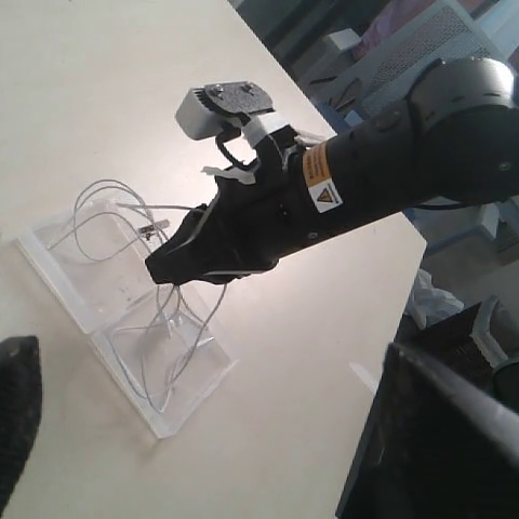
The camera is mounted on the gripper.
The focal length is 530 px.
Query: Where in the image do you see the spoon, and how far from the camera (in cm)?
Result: The camera can't see the spoon from here.
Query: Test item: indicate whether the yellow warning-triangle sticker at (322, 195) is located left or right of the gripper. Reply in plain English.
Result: Relative to the end effector, the yellow warning-triangle sticker at (322, 195) falls on the right.
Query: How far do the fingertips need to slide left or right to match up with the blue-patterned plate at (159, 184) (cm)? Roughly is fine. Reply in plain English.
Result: I can't answer that: there isn't a blue-patterned plate in the photo.
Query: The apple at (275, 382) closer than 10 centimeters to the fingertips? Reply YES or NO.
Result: I don't see any apple in this image.
